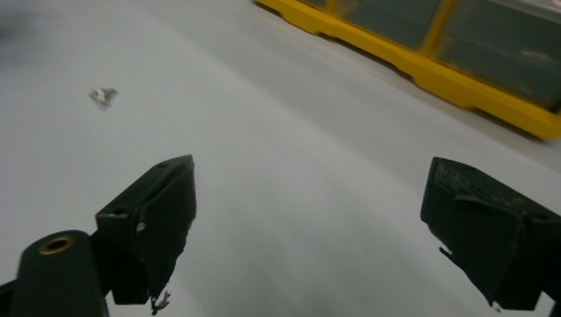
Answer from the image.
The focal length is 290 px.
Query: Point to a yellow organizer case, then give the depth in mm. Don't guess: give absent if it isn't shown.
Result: (425, 73), 287 millimetres
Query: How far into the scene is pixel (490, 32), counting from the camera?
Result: About 239 millimetres.
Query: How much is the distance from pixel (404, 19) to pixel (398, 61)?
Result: About 41 millimetres.
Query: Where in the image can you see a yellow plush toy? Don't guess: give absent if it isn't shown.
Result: absent
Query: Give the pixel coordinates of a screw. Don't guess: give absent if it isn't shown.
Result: (102, 97)
